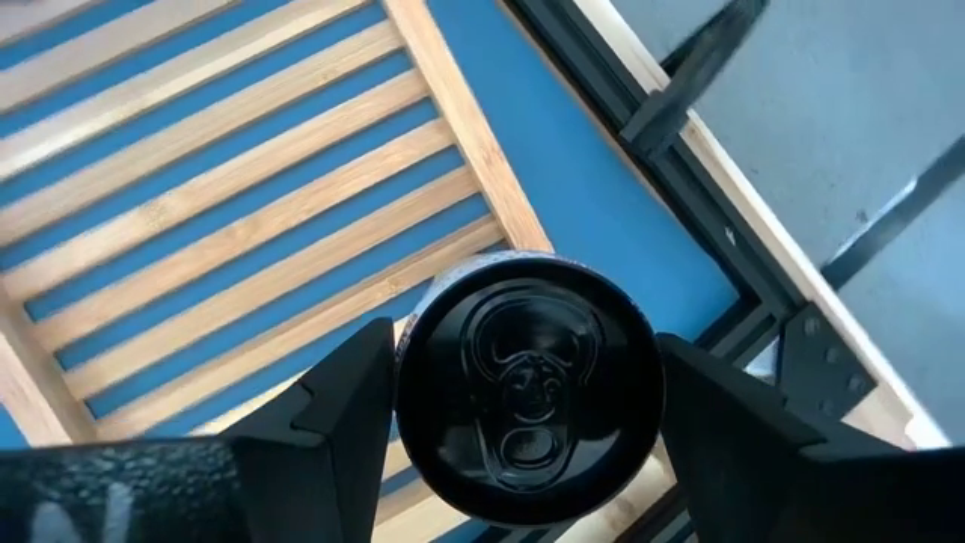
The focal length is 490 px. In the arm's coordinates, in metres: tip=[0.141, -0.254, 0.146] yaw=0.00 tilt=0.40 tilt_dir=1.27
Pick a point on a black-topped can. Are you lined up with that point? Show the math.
Black-topped can: at (531, 376)
Spot straight below the gripper: (533, 356)
Gap right in the picture ≈ -0.003 m
Gap up in the picture ≈ -0.002 m
Picture right, in the arm's axes = (cos(yaw), sin(yaw)) = (cos(0.00), sin(0.00)) = (1.000, 0.000)
Picture up, in the arm's axes = (-sin(yaw), cos(yaw)) = (0.000, 1.000)
Move = gap right × picture right + gap up × picture up = -0.003 × (1.000, 0.000) + (-0.002) × (0.000, 1.000) = (-0.003, -0.002) m
Target = tip + move = (0.141, -0.254) + (-0.003, -0.002) = (0.138, -0.256) m
Length of the move = √((-0.003)² + (-0.002)²) = 0.004 m
Lined up (within 0.02 m)? 0.004 < 0.02, so yes
